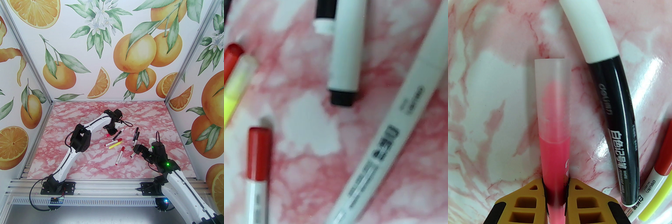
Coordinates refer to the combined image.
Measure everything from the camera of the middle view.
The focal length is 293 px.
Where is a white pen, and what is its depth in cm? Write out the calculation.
Position in the image: (399, 118)
Edge pixels: (386, 114), (413, 129)
Size in pixels = √((413 - 386)² + (129 - 114)²) = 31 px
Physical size ≈ 1.5 cm
Depth = focal length · physical size / size in pixels = 293 · 1.5 / 31 = 14.2 cm
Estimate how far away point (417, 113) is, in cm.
13.1
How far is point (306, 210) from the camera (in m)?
0.184
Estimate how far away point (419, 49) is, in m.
0.140
